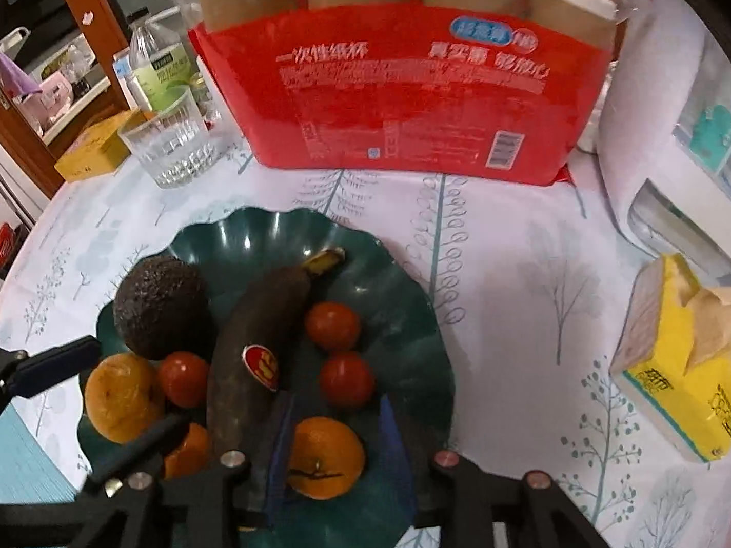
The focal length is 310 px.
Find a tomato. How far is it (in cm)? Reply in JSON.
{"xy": [347, 379], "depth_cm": 14.4}
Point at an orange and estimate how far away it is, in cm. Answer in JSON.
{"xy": [325, 456], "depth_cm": 12.3}
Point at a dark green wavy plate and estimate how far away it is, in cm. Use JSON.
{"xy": [419, 324], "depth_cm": 15.6}
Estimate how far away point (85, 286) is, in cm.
23.9
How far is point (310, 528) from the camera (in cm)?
13.4
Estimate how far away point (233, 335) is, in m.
0.145
